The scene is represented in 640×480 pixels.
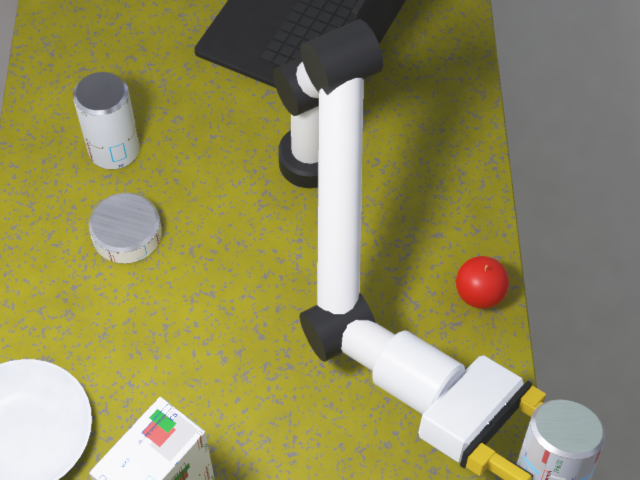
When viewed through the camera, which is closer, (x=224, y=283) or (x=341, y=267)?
(x=341, y=267)

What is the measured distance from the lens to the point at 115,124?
4.686 feet

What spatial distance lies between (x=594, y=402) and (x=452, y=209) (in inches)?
28.52

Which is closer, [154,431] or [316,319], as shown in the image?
[154,431]

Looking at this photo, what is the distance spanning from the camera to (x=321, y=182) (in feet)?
4.144

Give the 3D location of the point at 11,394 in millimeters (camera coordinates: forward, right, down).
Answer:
(1340, -349, 175)

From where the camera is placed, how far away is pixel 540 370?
82.04 inches

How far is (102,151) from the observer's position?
1.469 metres

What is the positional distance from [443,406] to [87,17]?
779 mm

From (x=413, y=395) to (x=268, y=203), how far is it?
361 mm

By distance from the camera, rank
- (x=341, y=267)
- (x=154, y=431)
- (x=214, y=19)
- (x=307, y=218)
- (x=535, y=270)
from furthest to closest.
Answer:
(x=535, y=270)
(x=214, y=19)
(x=307, y=218)
(x=341, y=267)
(x=154, y=431)

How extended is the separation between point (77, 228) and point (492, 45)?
611mm

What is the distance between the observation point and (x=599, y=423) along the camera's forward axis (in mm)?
1166

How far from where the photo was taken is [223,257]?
4.734 feet

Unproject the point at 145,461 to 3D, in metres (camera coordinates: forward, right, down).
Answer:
(1.140, -0.168, 0.213)

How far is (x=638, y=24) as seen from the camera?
249.5 centimetres

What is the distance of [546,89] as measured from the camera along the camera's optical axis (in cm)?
240.4
